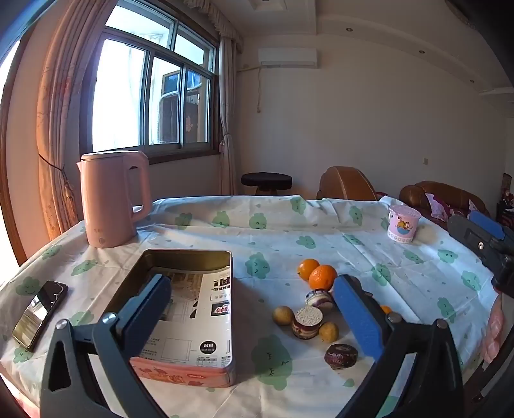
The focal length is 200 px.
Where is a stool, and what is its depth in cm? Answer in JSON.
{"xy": [266, 181], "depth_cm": 211.2}
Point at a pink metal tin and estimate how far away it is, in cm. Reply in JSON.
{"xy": [184, 308], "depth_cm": 23.8}
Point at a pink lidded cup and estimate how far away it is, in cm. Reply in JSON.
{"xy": [403, 225], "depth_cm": 40.5}
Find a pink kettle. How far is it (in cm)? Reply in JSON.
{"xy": [110, 202], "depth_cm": 35.3}
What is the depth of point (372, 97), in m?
1.848
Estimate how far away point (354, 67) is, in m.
1.755
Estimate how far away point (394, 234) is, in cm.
43.7
